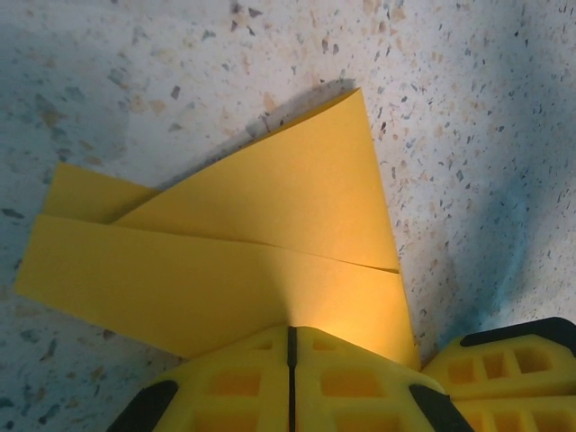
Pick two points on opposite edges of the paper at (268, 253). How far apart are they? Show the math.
Real size ≈ 8.6 cm
Edges: (44, 302), (390, 228)
Size in the image = sqrt((390 - 44)^2 + (302 - 228)^2) = 354 px
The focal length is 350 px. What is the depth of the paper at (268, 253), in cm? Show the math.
Depth = focal length * real size / size in the image = 350 * 8.6 / 354 = 8.5 cm
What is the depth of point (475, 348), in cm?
13.3
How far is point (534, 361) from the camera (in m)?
0.122
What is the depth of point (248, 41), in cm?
7.0
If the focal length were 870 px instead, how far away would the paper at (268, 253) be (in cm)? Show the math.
Depth = focal length * real size / size in the image = 870 * 8.6 / 354 = 21.1 cm
